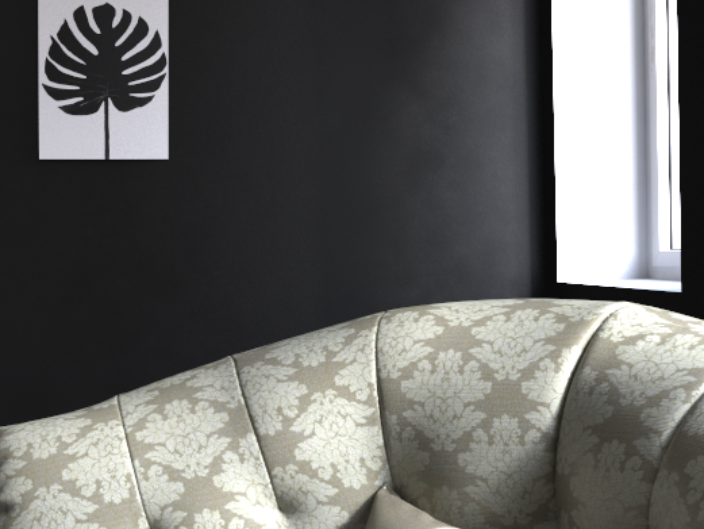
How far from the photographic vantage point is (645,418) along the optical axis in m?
1.73

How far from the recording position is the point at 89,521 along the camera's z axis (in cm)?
190

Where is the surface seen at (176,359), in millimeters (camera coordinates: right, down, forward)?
(-558, 301, 3771)

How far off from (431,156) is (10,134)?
4.41 ft

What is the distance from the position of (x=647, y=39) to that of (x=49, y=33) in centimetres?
189

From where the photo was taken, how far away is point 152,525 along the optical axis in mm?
1938

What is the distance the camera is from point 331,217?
3867mm

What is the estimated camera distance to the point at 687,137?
10.1ft

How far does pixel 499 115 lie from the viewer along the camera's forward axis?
3.97 meters

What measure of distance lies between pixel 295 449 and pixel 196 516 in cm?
19

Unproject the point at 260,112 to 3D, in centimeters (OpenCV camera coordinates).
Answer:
(-29, -48, 381)

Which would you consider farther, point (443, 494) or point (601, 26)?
point (601, 26)

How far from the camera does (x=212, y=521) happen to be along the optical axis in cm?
193

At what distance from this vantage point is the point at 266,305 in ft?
12.6

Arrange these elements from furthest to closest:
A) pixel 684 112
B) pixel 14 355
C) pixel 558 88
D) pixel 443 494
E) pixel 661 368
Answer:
pixel 558 88, pixel 14 355, pixel 684 112, pixel 443 494, pixel 661 368

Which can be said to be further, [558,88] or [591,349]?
[558,88]

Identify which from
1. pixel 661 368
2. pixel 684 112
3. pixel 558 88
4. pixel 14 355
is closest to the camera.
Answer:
pixel 661 368

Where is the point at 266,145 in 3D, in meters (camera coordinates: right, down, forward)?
(-0.27, -0.38, 3.82)

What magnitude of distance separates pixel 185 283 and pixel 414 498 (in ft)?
6.42

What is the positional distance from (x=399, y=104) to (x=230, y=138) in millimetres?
558

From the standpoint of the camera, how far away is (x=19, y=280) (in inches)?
144

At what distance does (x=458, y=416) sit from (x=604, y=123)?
7.37 ft

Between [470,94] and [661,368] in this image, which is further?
[470,94]
